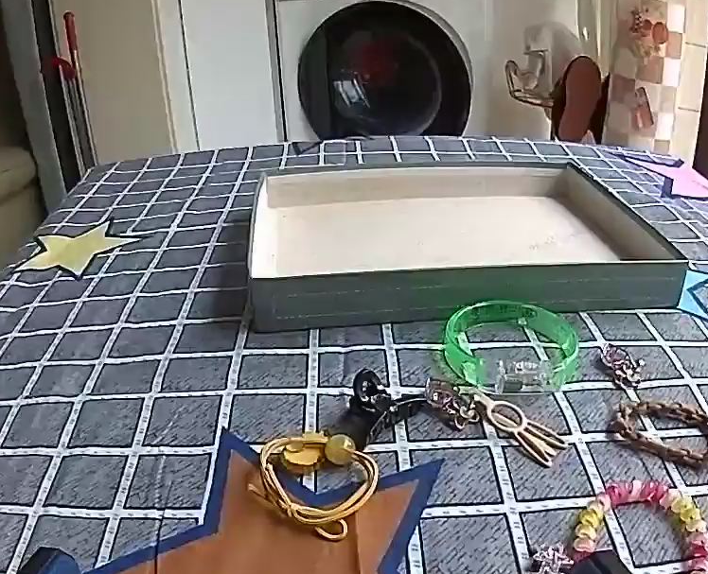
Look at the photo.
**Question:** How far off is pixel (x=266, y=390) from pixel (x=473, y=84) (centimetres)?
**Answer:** Straight line: 150.4cm.

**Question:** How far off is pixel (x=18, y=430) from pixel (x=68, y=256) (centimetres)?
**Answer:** Straight line: 23.4cm.

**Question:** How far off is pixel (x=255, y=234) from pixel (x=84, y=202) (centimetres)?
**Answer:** Straight line: 29.6cm.

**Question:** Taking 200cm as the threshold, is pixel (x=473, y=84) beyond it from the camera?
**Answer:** no

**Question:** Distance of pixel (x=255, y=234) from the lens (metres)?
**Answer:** It's roughly 0.394m from the lens.

